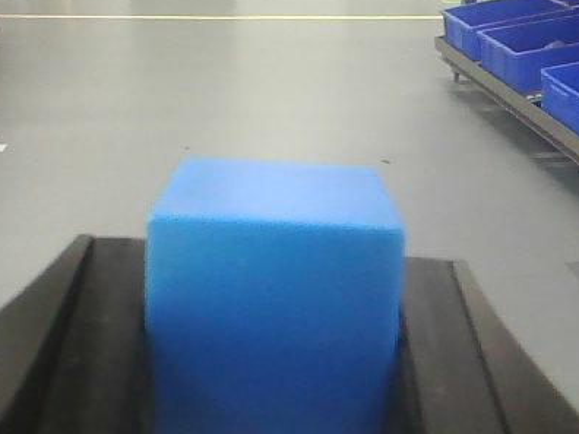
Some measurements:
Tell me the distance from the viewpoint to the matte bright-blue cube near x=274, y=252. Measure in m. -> 0.092 m
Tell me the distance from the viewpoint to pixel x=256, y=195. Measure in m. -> 0.097 m
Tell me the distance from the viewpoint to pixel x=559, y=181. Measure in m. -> 2.488 m
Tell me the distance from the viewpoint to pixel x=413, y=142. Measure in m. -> 2.736 m
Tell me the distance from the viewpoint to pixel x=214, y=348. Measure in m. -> 0.098 m
